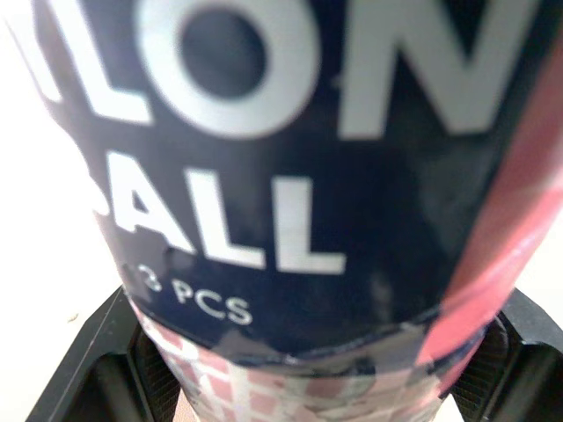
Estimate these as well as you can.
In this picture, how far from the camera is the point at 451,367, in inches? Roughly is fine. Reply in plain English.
The point at 451,367 has a depth from the camera of 2 in.

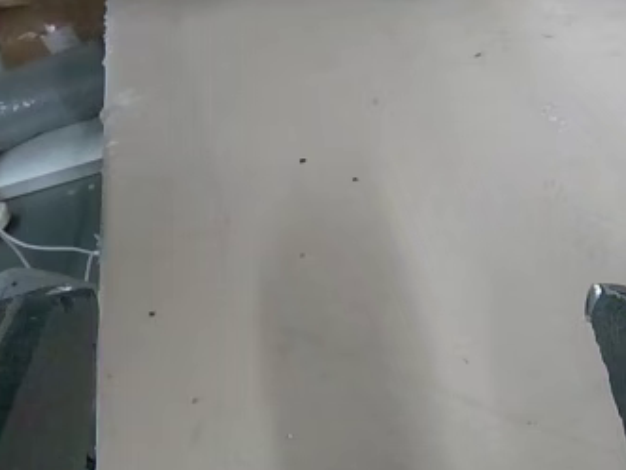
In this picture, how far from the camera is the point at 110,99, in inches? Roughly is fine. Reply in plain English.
The point at 110,99 has a depth from the camera of 9 in.

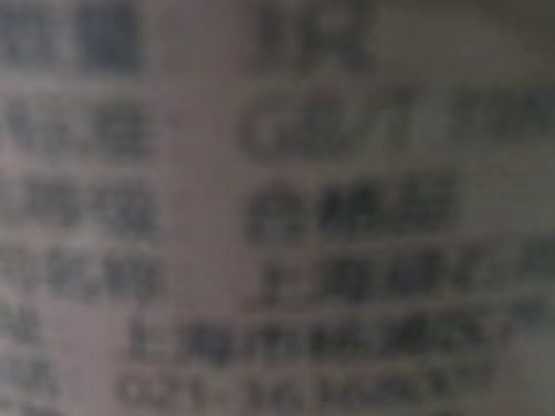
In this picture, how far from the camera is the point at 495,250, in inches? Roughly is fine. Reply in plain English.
The point at 495,250 has a depth from the camera of 2 in.

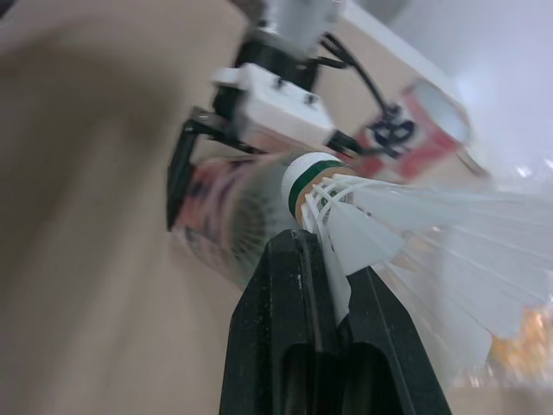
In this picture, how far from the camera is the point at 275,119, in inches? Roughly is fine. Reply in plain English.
The point at 275,119 has a depth from the camera of 6 in.

